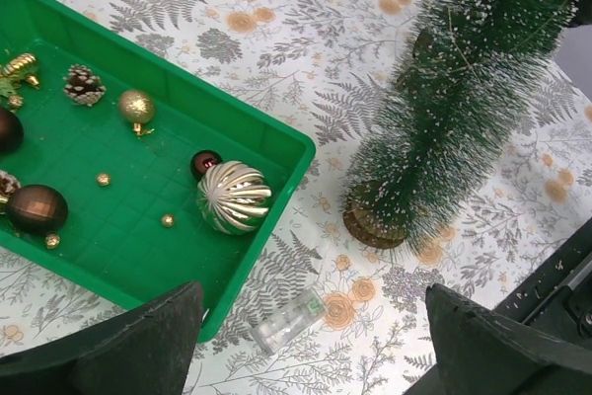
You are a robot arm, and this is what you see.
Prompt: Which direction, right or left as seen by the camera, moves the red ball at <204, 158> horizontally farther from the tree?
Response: left

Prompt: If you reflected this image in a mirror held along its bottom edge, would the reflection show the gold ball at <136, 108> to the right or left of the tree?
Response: left

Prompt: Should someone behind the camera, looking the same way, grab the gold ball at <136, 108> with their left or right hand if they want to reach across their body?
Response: right

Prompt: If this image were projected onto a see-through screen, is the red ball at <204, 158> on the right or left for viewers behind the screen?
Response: right

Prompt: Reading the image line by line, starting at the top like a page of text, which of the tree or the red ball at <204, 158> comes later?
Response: the red ball

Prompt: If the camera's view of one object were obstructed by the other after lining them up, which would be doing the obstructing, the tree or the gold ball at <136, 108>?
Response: the tree

